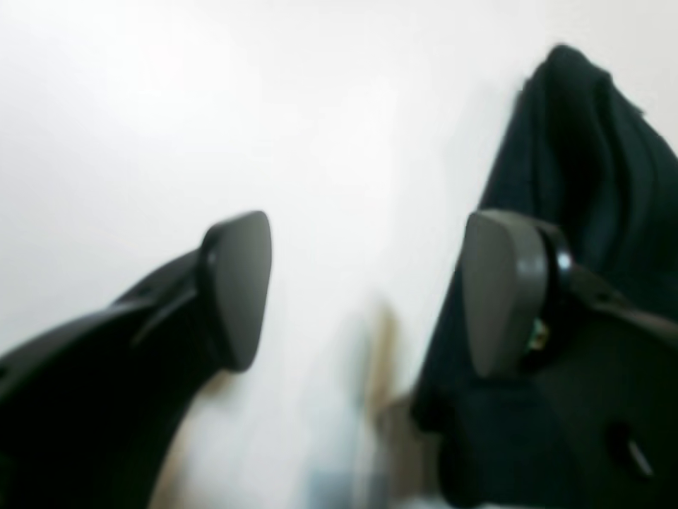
At what distance from the camera does point [489, 199] appear? Report lengths in centimeters. -> 18.5 centimeters
Camera distance of point [185, 220]? Report lengths in centimeters. -> 12.9 centimeters
Ranking point [54, 189] and point [370, 230] by distance from the camera, which comes out farther? -> point [370, 230]
Please determine whether point [14, 112] is closer to the camera than point [289, 52]. Reply YES or NO. -> YES
What's the z-distance of point [190, 72] from the camera? Report lengths in centimeters. -> 13.0 centimeters
